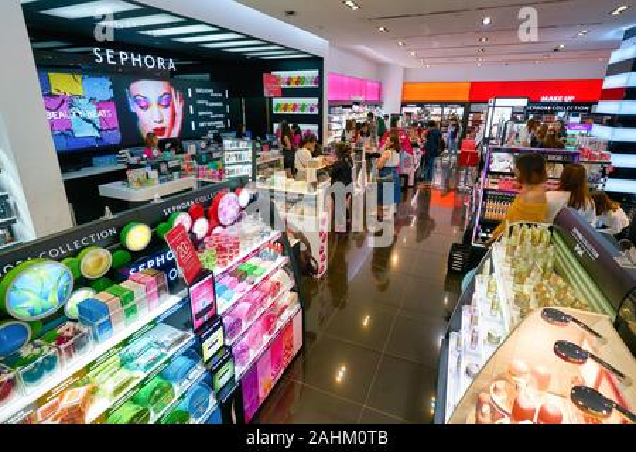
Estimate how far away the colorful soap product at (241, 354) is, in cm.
234.4
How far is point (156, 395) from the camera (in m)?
1.674
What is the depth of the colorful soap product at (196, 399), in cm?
190.8
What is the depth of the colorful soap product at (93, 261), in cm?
155.8
